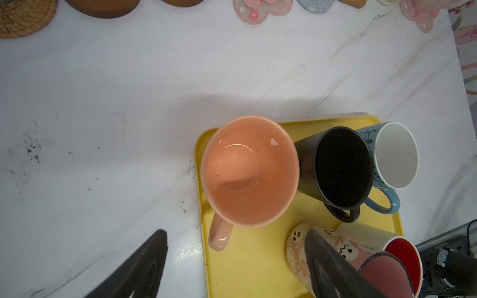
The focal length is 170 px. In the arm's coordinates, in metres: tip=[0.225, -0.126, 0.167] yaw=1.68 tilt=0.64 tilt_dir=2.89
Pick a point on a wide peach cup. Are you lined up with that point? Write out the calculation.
Wide peach cup: at (250, 166)
Spot straight below the gripper: (213, 208)
Offset right in the image ~ 0.067 m
Offset up in the image ~ 0.042 m
Image right, in the arm's axes = (cos(yaw), sin(yaw)) = (cos(1.68), sin(1.68)) = (-0.109, 0.994)
Image up, in the arm's axes = (-sin(yaw), cos(yaw)) = (-0.994, -0.109)
Move = offset right * image right + offset up * image up = 0.067 * (-0.109, 0.994) + 0.042 * (-0.994, -0.109) = (-0.049, 0.062) m
Goal = tip + move = (0.225, -0.126) + (-0.049, 0.062) = (0.176, -0.064) m
Length of the move = sqrt((-0.049)**2 + 0.062**2) = 0.079 m
Lined up (within 0.02 m)? 0.079 >= 0.02, so no
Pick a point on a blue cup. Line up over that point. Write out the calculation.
Blue cup: at (388, 138)
Spot straight below the gripper: (213, 208)
Offset right in the image ~ 0.251 m
Offset up in the image ~ 0.077 m
Image right, in the arm's axes = (cos(yaw), sin(yaw)) = (cos(1.68), sin(1.68)) = (-0.109, 0.994)
Image up, in the arm's axes = (-sin(yaw), cos(yaw)) = (-0.994, -0.109)
Move = offset right * image right + offset up * image up = 0.251 * (-0.109, 0.994) + 0.077 * (-0.994, -0.109) = (-0.104, 0.241) m
Goal = tip + move = (0.225, -0.126) + (-0.104, 0.241) = (0.121, 0.115) m
Length of the move = sqrt((-0.104)**2 + 0.241**2) = 0.262 m
Already lined up (within 0.02 m)? 0.262 >= 0.02, so no
